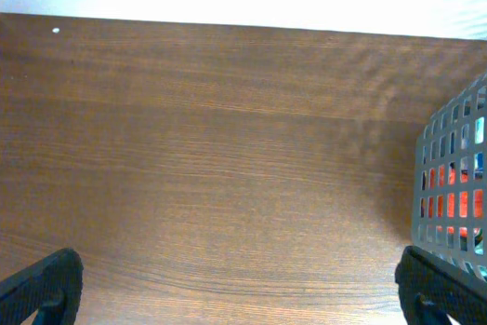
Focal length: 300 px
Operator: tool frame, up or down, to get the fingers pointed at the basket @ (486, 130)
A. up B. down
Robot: B.
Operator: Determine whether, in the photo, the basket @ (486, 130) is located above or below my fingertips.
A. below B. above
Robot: B.
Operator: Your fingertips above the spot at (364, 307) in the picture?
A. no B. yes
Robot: B.
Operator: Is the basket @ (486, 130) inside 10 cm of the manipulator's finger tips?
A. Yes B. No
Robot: B.
